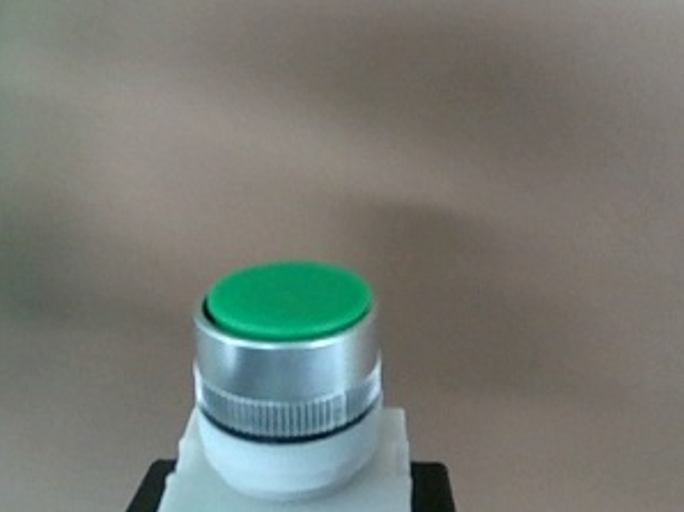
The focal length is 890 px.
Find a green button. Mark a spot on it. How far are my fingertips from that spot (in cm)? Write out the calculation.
Where the fingertips would meet: at (295, 511), depth ~ 16.4 cm
Green button: at (290, 301), depth ~ 13.2 cm
Ahead = object depth - fingertip depth = 13.2 - 16.4 = -3.2 cm
Right of the fingertips ~ 0.1 cm
Down from the fingertips ~ -4.4 cm
Straight-line distance = sqrt(ahead**2 + right**2 + down**2) = sqrt((-3.2)**2 + 0.1**2 + (-4.4)**2) = 5.4 cm
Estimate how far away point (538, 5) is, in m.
0.198
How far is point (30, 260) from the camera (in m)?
0.228
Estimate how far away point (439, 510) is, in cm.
14.0
